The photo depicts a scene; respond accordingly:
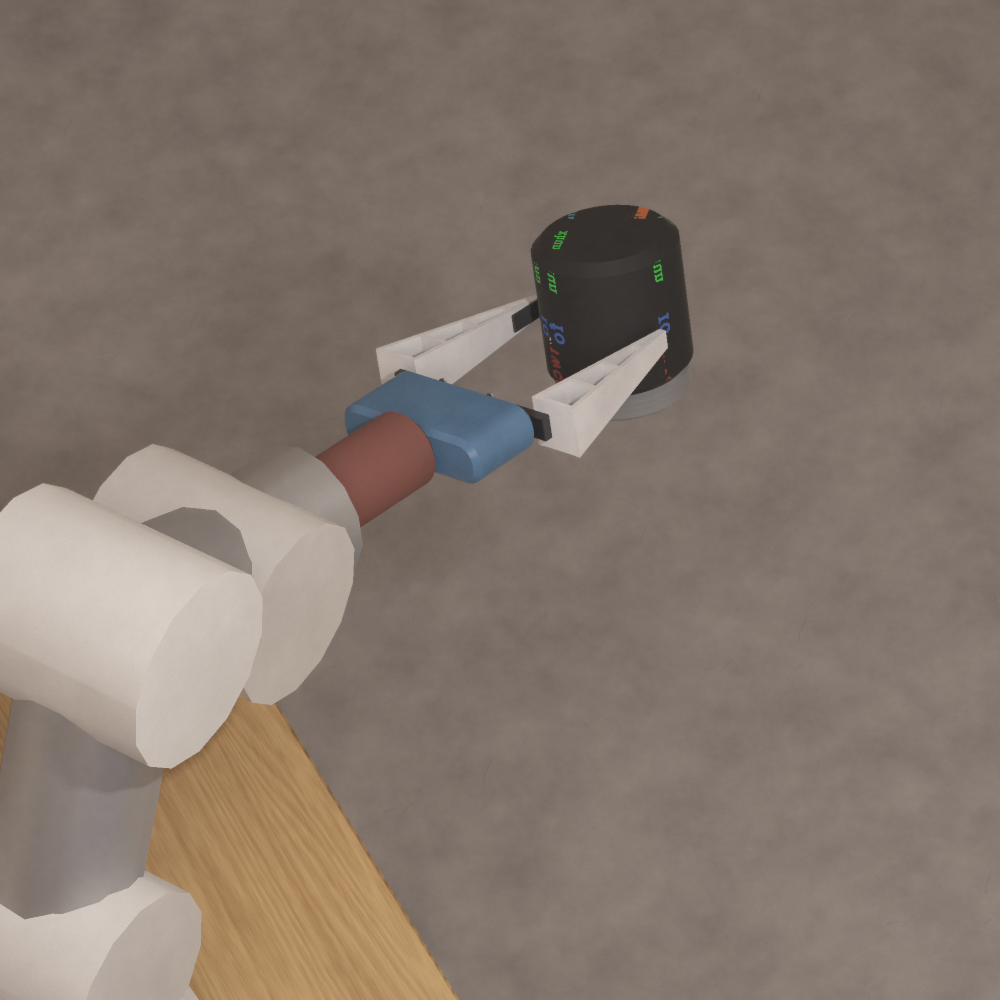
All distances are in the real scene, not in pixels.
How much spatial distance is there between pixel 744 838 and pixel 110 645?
54.78 inches

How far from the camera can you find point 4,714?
2.143m

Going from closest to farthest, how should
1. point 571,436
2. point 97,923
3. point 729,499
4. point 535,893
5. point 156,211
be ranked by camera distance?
point 97,923
point 571,436
point 535,893
point 729,499
point 156,211

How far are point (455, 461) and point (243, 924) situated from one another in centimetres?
26.2

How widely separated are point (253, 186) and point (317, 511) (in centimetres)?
165.6

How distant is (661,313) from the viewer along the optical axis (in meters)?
2.134

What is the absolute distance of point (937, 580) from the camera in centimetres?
324.6

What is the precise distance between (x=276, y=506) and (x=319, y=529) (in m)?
0.026

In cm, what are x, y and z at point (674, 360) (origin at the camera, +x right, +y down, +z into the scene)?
(9.5, -7.6, 215.2)

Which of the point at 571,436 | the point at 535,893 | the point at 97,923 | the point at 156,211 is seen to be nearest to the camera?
the point at 97,923

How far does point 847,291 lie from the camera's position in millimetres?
3469

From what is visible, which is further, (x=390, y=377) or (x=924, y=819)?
(x=924, y=819)

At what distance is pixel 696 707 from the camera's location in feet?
10.414

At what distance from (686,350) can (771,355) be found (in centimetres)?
127.1

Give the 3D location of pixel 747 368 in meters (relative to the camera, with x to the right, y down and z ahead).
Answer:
(0.213, -0.113, 3.416)

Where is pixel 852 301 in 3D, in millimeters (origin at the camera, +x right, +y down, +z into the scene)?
(307, -173, 3461)

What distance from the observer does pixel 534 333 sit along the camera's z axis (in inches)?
136.19

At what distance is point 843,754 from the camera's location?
3134 millimetres

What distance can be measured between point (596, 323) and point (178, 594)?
0.437 meters

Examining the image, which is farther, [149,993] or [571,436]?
[571,436]

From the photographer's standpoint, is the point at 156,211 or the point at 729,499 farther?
the point at 156,211

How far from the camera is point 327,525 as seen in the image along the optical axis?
1948mm

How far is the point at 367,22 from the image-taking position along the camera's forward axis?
3741 mm
